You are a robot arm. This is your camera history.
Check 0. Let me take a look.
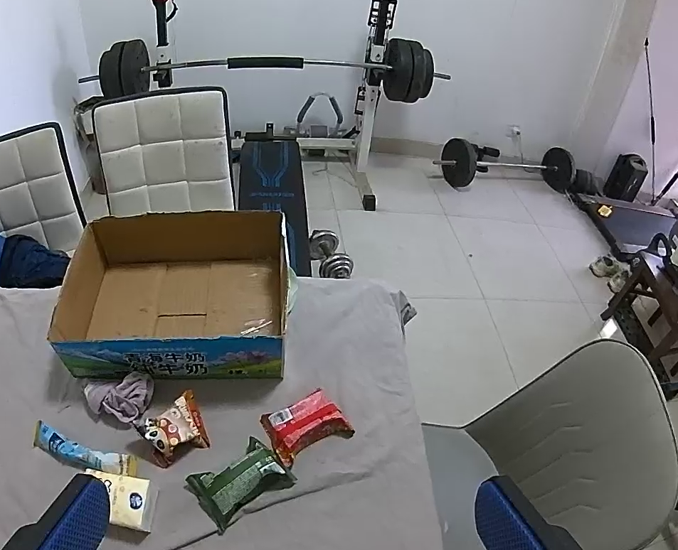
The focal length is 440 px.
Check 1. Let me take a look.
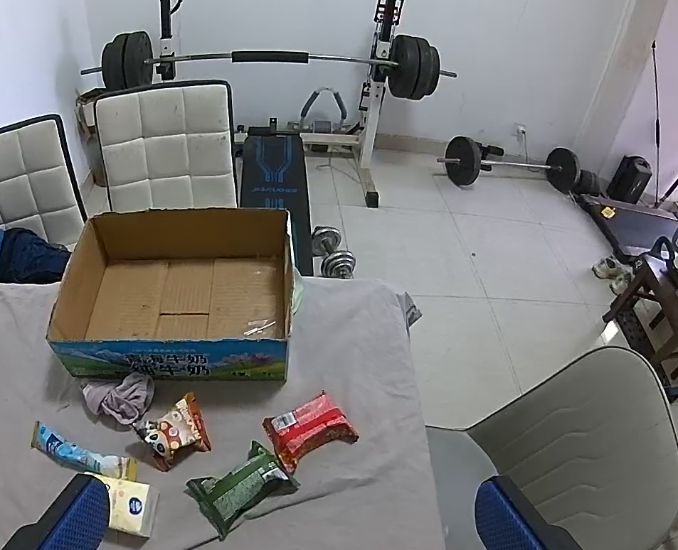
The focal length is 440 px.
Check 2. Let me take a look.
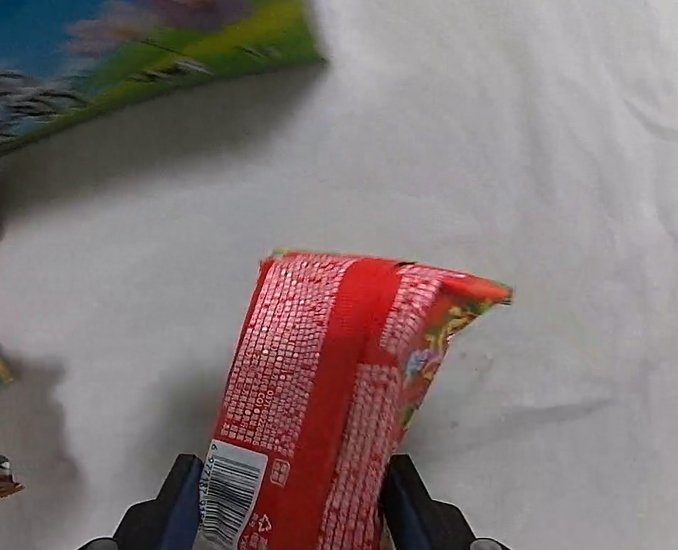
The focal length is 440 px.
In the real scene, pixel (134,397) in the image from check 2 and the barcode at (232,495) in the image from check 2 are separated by 10.7 cm, point to point.
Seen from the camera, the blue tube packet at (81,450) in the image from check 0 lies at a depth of 46.8 cm.
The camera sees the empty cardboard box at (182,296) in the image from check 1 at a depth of 66.9 cm.
